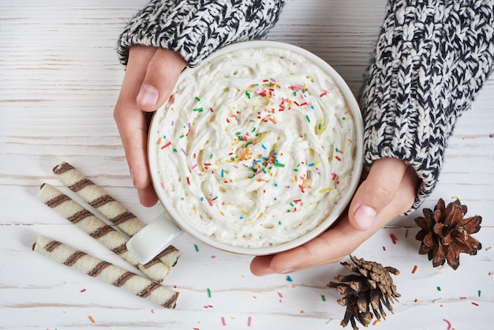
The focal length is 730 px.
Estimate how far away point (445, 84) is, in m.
0.436
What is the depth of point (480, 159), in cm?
49.7
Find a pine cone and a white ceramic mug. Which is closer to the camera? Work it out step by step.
Pine cone: at (447, 233), depth ≈ 47.1 cm
White ceramic mug: at (177, 224), depth ≈ 41.8 cm
Compare the depths: 41.8 < 47.1
Closer to the camera: white ceramic mug
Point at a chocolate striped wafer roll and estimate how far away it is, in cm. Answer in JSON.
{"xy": [106, 272], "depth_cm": 48.8}
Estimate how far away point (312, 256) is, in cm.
42.7
